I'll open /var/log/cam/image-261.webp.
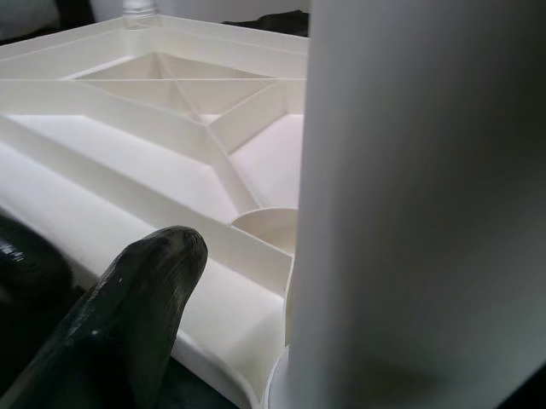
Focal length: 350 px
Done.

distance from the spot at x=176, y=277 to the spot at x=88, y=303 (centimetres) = 1.9
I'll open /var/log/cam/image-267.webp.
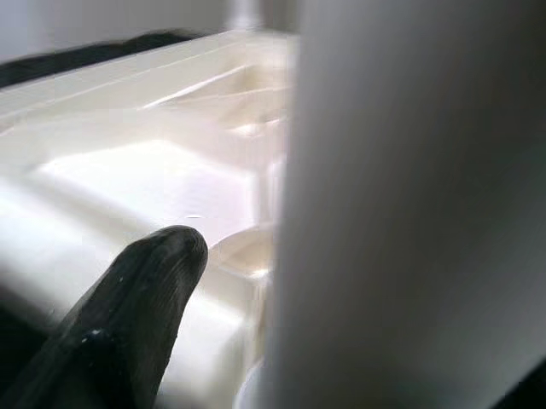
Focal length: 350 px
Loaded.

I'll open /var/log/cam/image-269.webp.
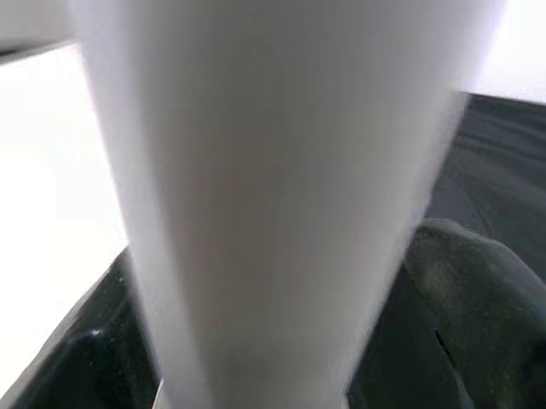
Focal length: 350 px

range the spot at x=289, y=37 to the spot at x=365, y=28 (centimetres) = 2.3
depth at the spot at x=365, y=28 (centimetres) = 6.3
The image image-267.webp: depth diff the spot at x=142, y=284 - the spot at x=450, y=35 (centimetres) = 2.3
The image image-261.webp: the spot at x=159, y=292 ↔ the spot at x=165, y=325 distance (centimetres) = 0.7
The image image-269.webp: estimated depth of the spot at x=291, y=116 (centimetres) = 5.1
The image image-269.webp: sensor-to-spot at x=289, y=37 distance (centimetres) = 4.8
